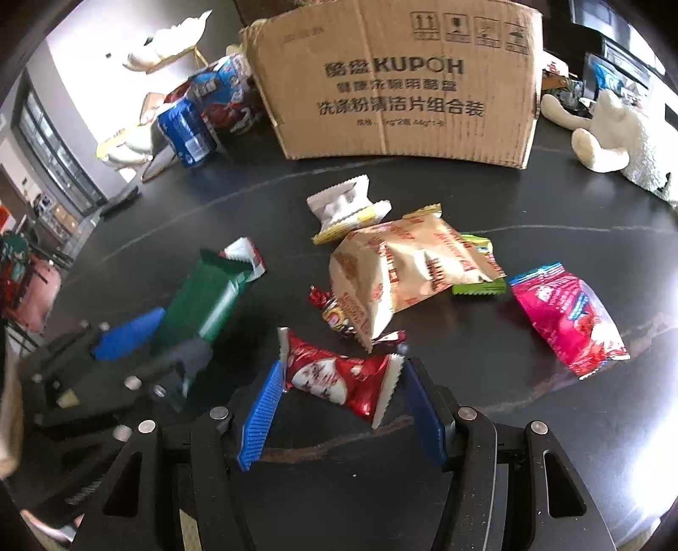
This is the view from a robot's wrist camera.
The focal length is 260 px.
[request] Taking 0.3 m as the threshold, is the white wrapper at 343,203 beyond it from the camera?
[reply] no
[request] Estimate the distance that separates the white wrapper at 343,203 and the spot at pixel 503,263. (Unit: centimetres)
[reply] That's roughly 10.7 cm.
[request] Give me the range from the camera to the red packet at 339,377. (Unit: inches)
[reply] Estimated at 4.4 in.
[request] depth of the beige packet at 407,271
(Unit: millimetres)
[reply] Depth: 109 mm.
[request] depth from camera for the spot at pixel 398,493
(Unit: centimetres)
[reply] It's roughly 9.4 cm from the lens.
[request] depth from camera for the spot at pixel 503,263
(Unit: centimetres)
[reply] It's 14.1 cm away.
